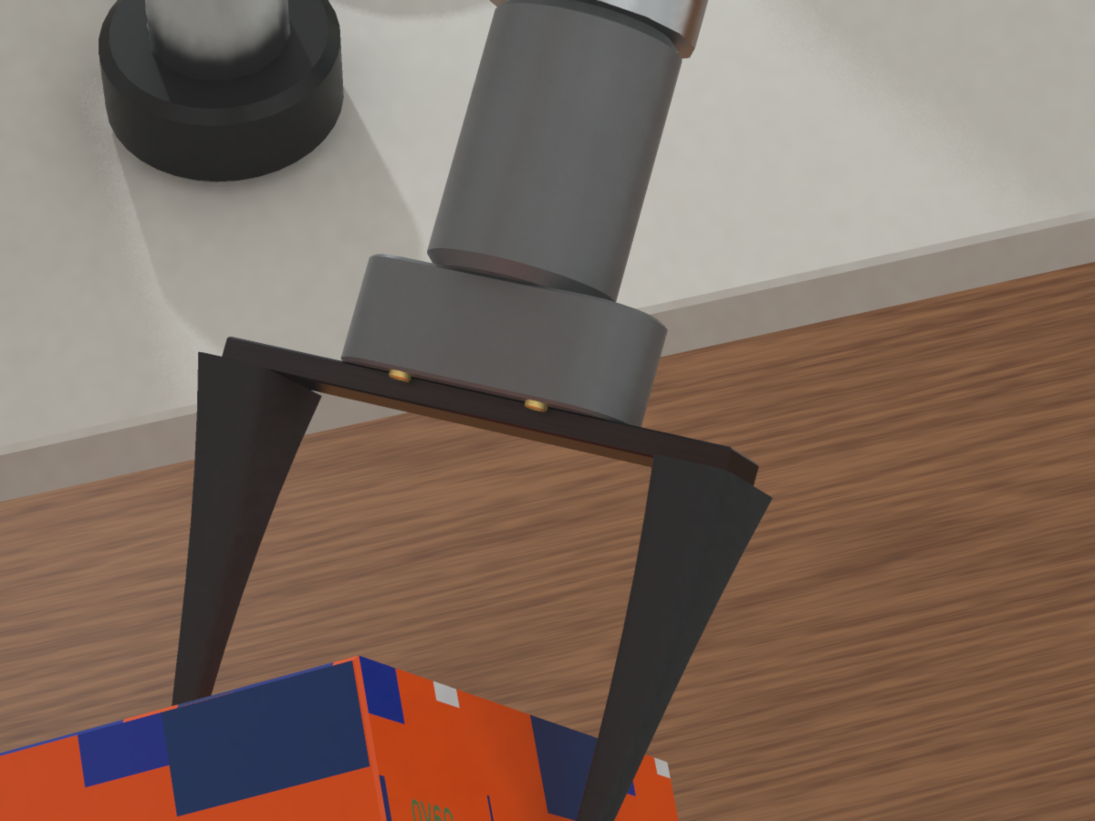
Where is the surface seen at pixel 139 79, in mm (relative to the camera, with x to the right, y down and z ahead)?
(-137, -111, 1156)

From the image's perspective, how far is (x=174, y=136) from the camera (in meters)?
1.155

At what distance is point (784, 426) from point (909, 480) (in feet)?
0.261

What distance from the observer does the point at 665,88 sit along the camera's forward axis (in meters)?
0.767

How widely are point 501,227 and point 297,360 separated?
0.198 feet

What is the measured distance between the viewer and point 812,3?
1233 mm

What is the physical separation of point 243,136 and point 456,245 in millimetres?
411

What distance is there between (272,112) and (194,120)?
0.085ft

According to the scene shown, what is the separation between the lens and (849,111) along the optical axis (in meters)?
1.198

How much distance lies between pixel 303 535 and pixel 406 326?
1.166m

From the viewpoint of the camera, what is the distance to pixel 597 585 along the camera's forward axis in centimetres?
190.0

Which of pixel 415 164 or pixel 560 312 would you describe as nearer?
pixel 560 312

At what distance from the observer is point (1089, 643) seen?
187.6 centimetres

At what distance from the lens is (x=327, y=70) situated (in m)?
1.164

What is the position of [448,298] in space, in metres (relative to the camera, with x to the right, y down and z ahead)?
(-0.022, -0.025, 0.760)

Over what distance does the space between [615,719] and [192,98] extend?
1.538 ft

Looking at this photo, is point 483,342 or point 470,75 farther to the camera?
point 470,75

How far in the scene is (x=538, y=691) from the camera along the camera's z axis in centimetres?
185.3

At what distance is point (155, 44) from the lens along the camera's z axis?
1159mm

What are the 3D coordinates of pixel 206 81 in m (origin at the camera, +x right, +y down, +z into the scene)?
(-0.115, -0.111, 1.156)
